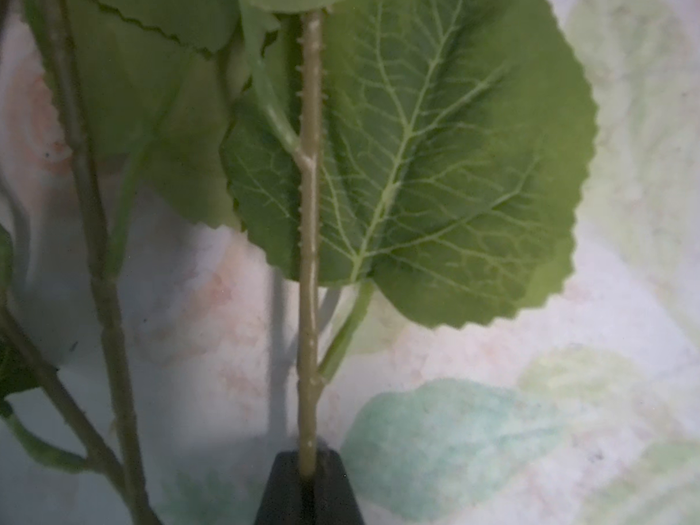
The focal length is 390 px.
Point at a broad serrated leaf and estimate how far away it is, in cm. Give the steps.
Location: (458, 148)
Endpoints: (328, 94), (590, 98)
Size in pixels = √((590 − 328)² + (98 − 94)²) = 262 px
Physical size ≈ 5.1 cm
Depth = focal length × physical size / size in pixels = 390 × 5.1 / 262 = 7.6 cm
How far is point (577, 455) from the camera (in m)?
0.086
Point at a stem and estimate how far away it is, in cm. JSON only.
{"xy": [308, 158], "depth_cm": 8.0}
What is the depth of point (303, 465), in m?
0.086
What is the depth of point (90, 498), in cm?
11.0
